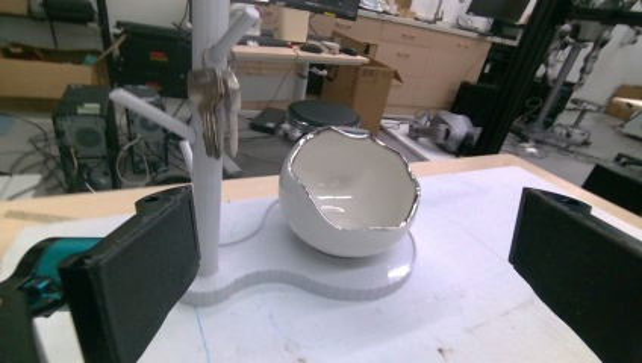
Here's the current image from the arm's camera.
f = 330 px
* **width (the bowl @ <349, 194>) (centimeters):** 13.0
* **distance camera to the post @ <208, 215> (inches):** 9.7
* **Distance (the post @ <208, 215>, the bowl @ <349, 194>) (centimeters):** 17.0
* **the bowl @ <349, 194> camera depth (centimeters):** 37.0
